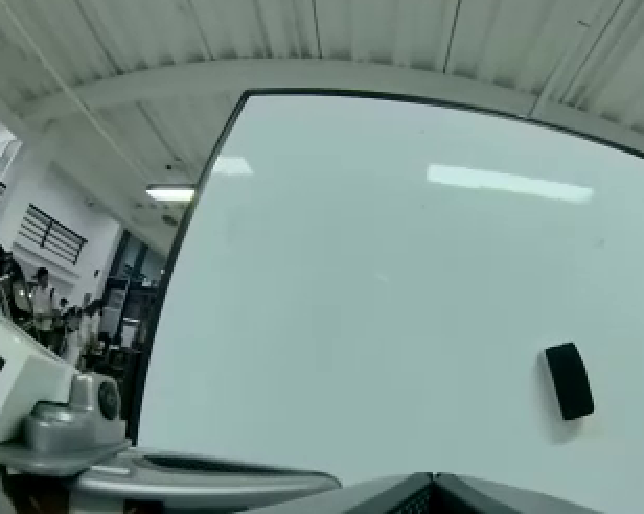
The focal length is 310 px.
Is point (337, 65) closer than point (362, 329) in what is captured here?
No

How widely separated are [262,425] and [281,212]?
31.8cm

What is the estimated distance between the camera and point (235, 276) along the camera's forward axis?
50.3 centimetres

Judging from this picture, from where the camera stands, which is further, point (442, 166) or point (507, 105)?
point (507, 105)

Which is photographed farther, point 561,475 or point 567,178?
point 567,178

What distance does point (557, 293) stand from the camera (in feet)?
1.24

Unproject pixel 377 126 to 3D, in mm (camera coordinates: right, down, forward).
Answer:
(89, -239, 577)

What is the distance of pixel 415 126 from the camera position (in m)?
0.56

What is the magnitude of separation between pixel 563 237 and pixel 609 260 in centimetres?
9.2

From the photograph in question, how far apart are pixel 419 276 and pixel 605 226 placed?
13.69 inches

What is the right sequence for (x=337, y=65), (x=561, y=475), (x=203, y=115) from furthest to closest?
(x=203, y=115), (x=337, y=65), (x=561, y=475)

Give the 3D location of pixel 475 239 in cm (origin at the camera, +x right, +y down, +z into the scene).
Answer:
(22.5, -3.5, 44.3)

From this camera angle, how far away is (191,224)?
56.5 cm

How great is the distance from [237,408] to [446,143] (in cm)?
53.7

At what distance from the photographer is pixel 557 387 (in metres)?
0.30

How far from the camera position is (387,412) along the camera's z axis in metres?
0.37

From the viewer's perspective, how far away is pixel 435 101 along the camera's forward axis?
0.58 m

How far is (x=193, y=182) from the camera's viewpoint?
3.35 metres

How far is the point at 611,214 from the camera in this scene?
40.8 centimetres

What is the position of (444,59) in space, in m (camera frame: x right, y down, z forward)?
(0.557, -1.082, 1.540)

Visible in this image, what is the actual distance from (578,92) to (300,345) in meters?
1.93

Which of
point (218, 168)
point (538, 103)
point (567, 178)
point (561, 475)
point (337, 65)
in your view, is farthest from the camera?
point (337, 65)

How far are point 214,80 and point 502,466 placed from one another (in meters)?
2.26
